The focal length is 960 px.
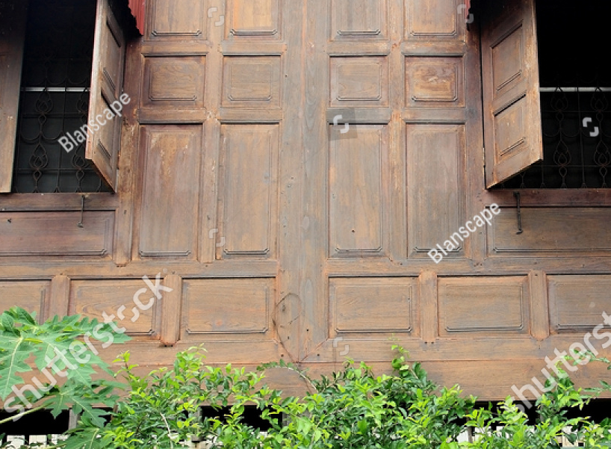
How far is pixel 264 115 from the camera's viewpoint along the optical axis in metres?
7.62

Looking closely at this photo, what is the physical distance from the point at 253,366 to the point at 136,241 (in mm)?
1307

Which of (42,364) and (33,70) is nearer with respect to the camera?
(42,364)

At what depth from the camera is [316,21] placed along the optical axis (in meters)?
7.78

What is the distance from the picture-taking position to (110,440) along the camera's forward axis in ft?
17.7

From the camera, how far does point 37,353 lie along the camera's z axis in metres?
5.17

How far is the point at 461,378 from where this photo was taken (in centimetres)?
714

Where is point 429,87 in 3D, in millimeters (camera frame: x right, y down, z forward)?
(992, -1101, 7646)

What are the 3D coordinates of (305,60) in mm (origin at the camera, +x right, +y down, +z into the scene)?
(3, -1326, 7708)

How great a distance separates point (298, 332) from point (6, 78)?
3.05 metres

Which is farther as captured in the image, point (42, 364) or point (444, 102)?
point (444, 102)

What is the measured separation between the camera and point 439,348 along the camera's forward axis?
23.6 feet

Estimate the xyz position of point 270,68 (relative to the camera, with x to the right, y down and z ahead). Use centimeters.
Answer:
(-29, -126, 771)

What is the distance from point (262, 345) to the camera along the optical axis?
7.23 metres

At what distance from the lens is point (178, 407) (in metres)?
5.73

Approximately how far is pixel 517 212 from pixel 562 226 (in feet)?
1.19

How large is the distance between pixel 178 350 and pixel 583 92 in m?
3.89

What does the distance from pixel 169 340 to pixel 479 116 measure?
2949mm

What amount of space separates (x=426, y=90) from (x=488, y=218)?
114 cm

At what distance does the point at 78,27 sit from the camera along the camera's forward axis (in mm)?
8175
